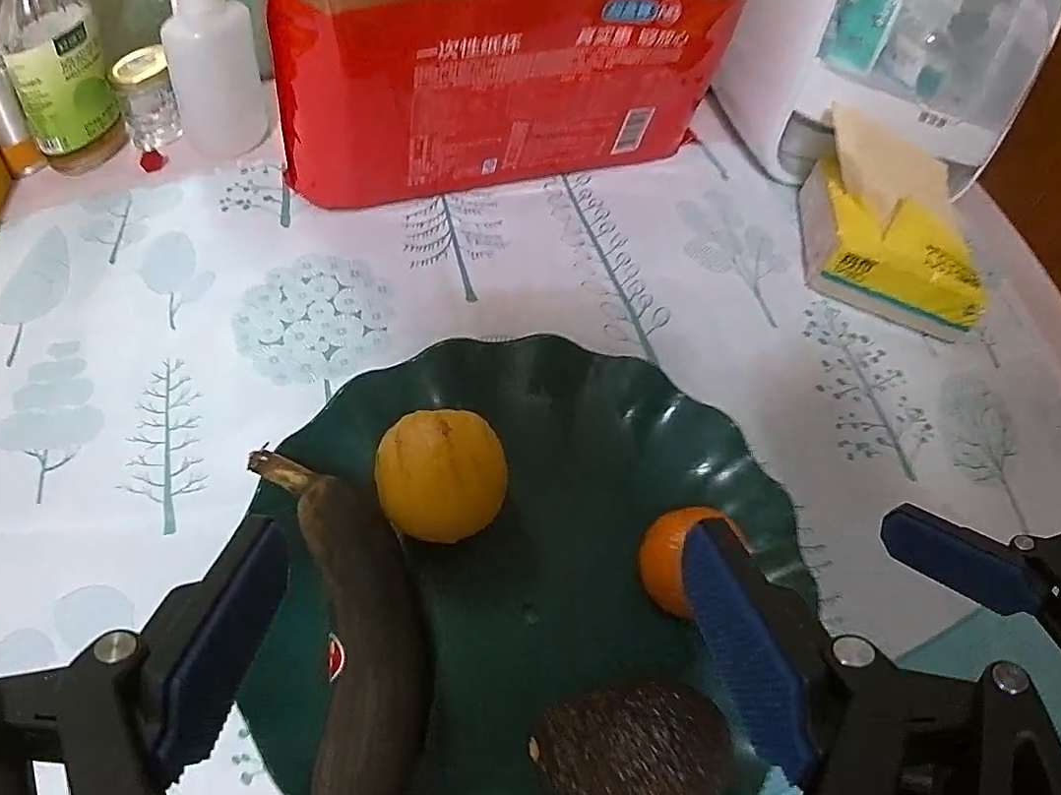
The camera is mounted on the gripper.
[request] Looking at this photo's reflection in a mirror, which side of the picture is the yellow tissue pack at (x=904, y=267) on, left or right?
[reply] Left.
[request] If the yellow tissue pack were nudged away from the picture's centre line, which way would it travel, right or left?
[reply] Right.
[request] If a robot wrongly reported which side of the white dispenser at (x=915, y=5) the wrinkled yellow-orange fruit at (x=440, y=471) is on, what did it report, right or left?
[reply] Right.
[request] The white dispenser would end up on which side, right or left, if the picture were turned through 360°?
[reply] Right.
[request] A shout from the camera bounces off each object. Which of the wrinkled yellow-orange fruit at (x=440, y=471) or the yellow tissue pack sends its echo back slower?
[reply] The yellow tissue pack.
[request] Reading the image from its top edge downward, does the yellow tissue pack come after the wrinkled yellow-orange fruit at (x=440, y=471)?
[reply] No.
